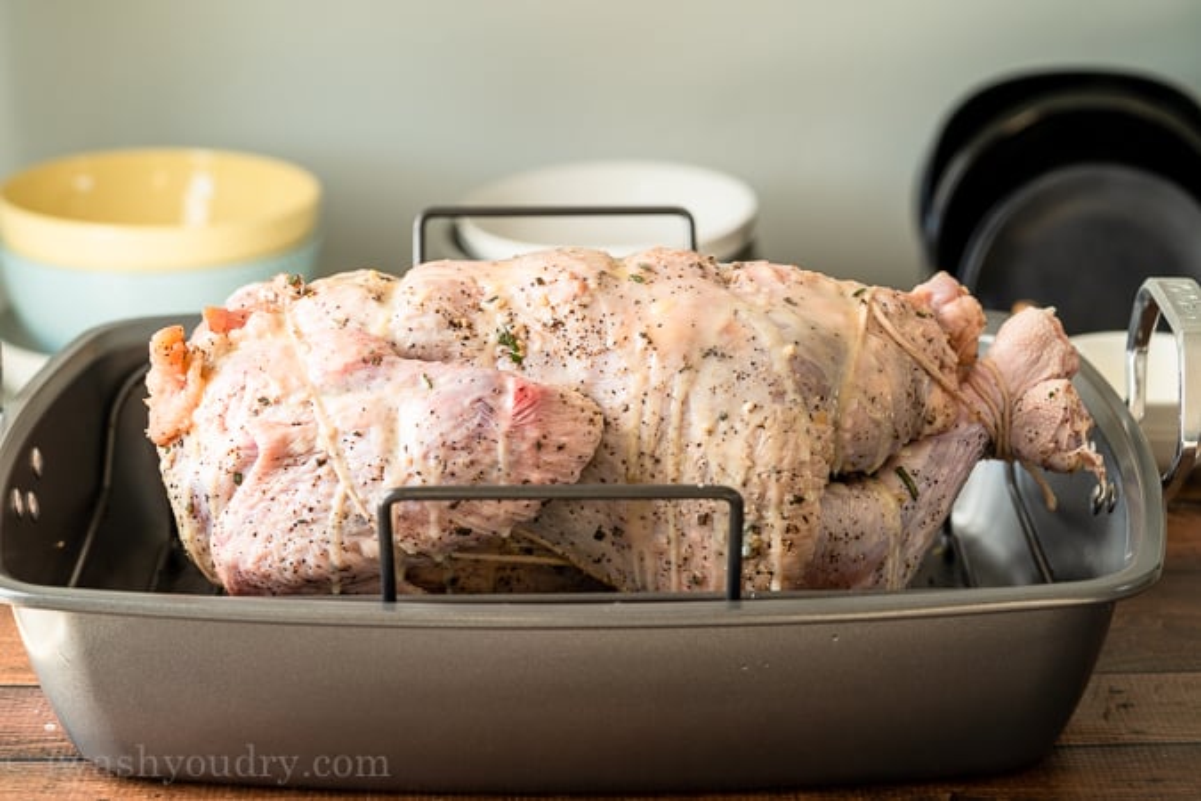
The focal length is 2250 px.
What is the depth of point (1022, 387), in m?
0.91
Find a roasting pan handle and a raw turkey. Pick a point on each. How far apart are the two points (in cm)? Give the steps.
Roasting pan handle: at (561, 495), depth ≈ 77.3 cm
Raw turkey: at (596, 413), depth ≈ 84.5 cm
Gap in the image plane ≈ 3.0 cm
Depth gap = 84.5 - 77.3 = 7.2 cm
Total distance = √(gap in the image plane² + depth gap²) = √(3.0² + 7.2²) = 7.8 cm
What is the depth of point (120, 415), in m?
0.98
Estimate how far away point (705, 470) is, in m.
0.84
